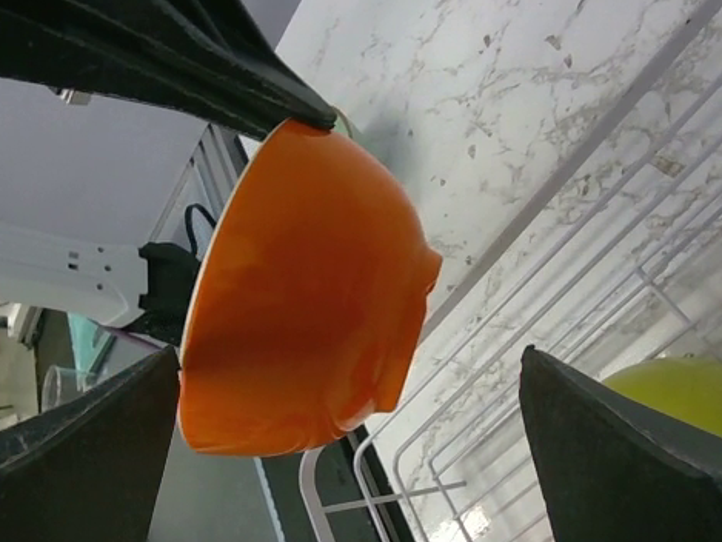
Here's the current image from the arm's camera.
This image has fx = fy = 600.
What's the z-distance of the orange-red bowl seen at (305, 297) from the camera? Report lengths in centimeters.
about 15.5 centimeters
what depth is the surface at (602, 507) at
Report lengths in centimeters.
about 10.1 centimeters
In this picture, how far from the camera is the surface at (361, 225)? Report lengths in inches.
about 6.4 inches
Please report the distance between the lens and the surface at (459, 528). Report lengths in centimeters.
about 41.0 centimeters
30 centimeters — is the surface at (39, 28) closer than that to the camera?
yes
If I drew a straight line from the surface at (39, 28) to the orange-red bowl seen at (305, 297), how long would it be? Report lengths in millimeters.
about 95 millimeters
